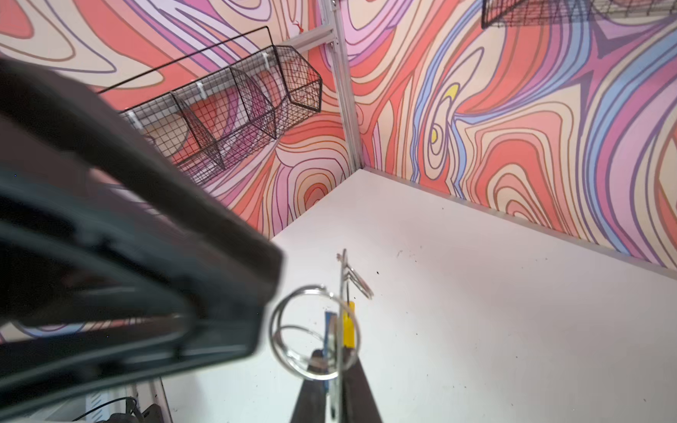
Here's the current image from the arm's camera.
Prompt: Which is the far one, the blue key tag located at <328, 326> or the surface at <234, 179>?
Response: the surface at <234, 179>

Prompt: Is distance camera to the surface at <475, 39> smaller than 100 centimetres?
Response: yes

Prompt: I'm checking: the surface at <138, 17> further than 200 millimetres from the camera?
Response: yes

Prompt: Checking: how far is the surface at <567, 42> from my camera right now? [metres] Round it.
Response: ~0.41 metres

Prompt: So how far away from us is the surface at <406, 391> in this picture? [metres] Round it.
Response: ~0.38 metres

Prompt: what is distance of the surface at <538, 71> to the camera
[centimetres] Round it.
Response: ~46 centimetres

